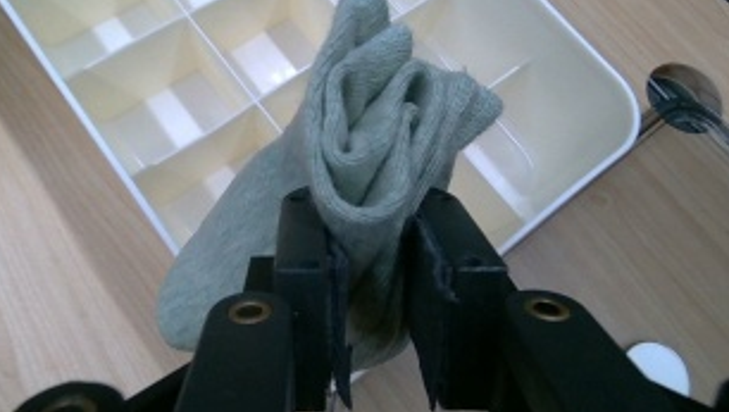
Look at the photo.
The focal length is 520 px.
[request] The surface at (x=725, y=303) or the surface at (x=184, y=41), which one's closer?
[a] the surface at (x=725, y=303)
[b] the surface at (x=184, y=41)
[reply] [b] the surface at (x=184, y=41)
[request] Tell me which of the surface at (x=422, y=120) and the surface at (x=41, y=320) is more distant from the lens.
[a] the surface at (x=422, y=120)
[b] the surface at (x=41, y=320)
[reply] [b] the surface at (x=41, y=320)
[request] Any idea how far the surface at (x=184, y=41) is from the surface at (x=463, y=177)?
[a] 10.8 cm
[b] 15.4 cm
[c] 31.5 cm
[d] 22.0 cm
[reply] [b] 15.4 cm
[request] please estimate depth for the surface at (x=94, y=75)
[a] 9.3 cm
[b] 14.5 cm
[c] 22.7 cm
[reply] [c] 22.7 cm
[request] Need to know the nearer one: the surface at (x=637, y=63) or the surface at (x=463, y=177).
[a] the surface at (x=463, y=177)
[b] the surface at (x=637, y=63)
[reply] [a] the surface at (x=463, y=177)
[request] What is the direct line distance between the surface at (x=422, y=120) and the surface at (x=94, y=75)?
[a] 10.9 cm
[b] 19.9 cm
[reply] [b] 19.9 cm
